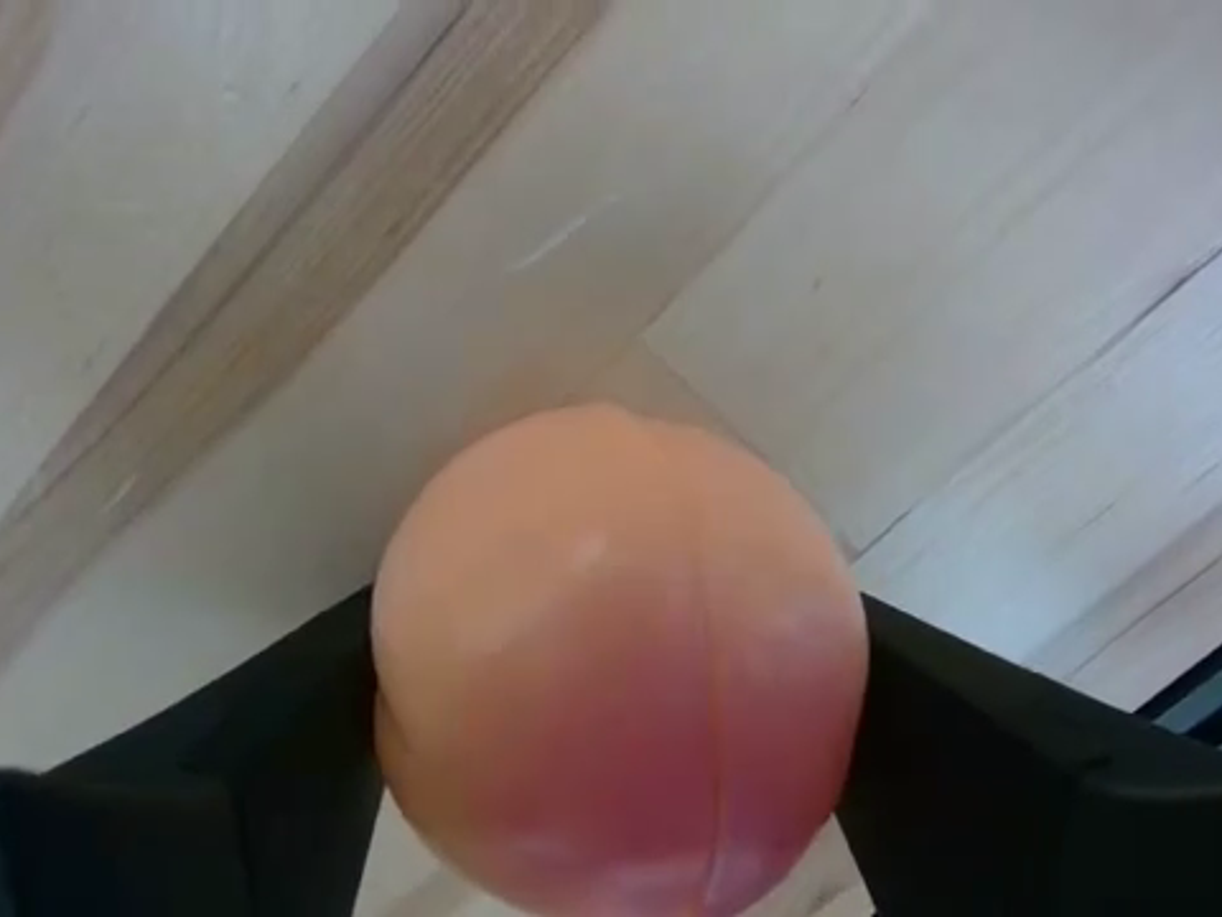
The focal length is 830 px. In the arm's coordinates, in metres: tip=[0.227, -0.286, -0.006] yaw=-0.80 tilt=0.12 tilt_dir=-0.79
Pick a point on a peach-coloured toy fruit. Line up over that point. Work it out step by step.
Peach-coloured toy fruit: pixel (619, 648)
Where the gripper would land: (588, 612)
Error right in the image ≈ -0.004 m
Error up in the image ≈ 0.015 m, ignoring height (the point only appears below the landing spot because of the viewpoint)
Image right, in the arm's axes = (cos(yaw), sin(yaw)) = (cos(-0.80), sin(-0.80)) = (0.697, -0.717)
Image up, in the arm's axes = (-sin(yaw), cos(yaw)) = (0.717, 0.697)
Move = error right × image right + error up × image up = -0.004 × (0.697, -0.717) + 0.015 × (0.717, 0.697) = (0.008, 0.013) m
Goal = tip + move = (0.227, -0.286) + (0.008, 0.013) = (0.235, -0.273) m
Distance to move = √(0.008² + 0.013²) = 0.015 m
Lined up already (within 0.02 m)? 0.015 < 0.02, so yes
